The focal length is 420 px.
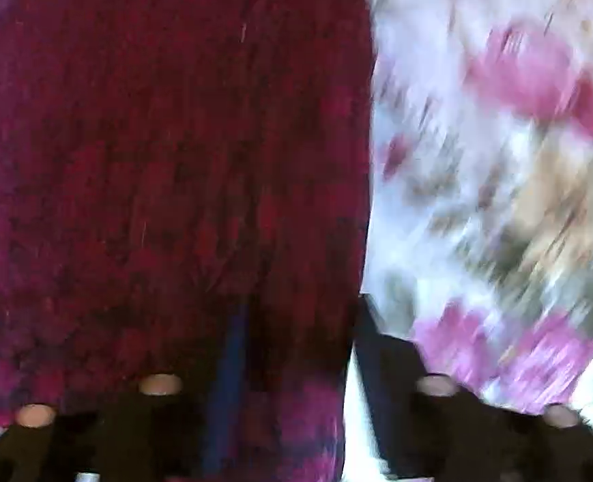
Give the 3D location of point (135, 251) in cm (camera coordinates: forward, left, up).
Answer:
(16.2, 6.5, -0.5)

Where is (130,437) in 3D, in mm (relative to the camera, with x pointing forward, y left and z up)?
(64, 28, -35)

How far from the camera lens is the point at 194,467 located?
68mm

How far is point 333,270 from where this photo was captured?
132 millimetres

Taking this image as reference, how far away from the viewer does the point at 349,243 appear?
13.5cm

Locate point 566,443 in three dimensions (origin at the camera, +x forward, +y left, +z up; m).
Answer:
(0.056, -0.047, -0.037)

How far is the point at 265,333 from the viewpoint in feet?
0.415

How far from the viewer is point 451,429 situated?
0.067 meters

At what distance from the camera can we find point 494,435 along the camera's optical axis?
64 mm

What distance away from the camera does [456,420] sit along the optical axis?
69 millimetres

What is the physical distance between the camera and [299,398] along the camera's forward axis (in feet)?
0.389

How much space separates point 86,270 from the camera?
16.9 cm
